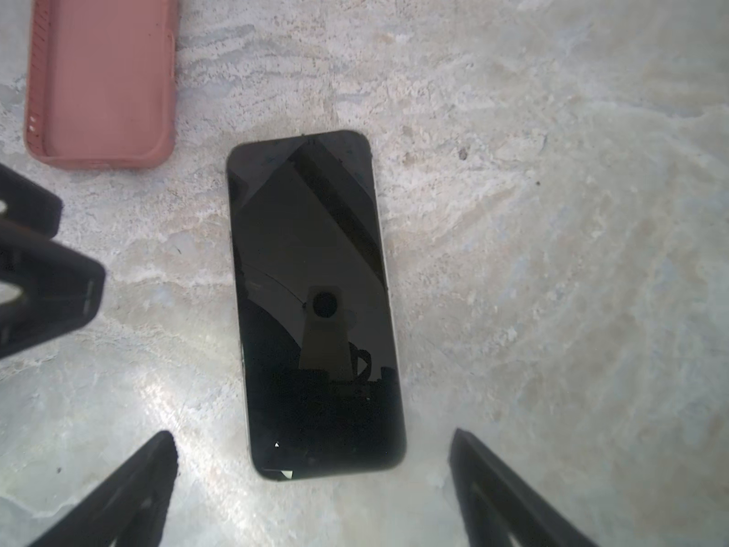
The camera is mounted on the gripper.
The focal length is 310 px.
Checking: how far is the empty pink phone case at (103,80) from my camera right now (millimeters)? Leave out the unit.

143

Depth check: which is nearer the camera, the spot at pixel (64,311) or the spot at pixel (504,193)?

spot at pixel (64,311)

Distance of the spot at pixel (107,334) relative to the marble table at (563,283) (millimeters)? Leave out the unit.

222

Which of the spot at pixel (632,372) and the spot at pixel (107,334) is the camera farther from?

spot at pixel (632,372)

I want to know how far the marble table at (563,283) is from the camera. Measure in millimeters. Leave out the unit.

161

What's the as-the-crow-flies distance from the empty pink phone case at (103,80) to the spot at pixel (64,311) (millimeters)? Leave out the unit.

151

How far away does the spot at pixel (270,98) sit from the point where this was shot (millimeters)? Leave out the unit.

152

